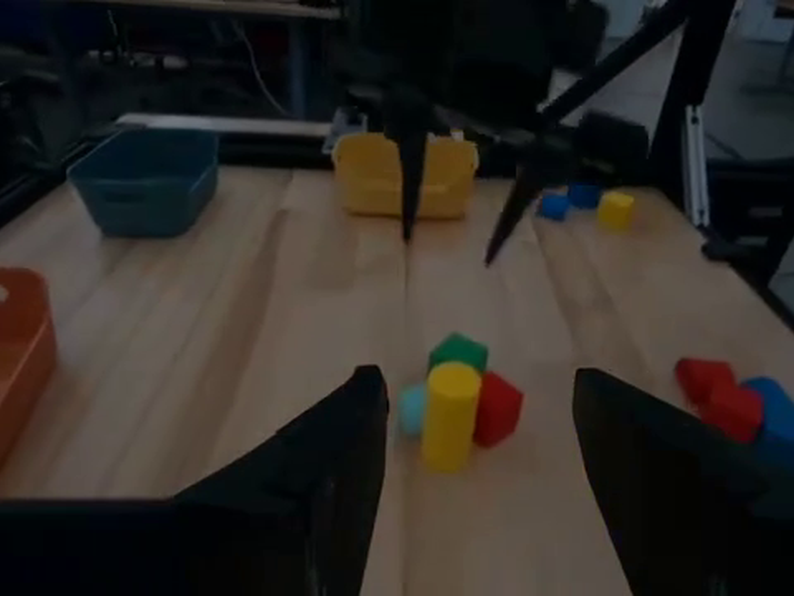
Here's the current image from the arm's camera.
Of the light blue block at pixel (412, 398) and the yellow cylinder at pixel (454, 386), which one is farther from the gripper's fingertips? light blue block
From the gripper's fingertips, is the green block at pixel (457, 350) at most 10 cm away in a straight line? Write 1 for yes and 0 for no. 0
